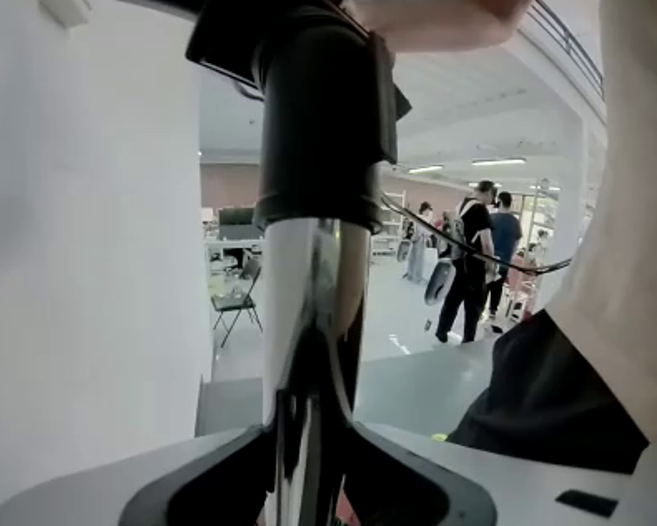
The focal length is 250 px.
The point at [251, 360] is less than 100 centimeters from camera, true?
no

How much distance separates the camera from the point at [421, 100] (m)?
2.92 meters

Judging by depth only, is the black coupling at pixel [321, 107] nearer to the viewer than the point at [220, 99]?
yes

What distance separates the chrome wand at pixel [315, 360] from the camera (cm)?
8 centimeters

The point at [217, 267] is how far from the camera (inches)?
154 inches

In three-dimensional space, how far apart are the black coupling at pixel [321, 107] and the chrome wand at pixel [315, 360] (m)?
0.09 meters

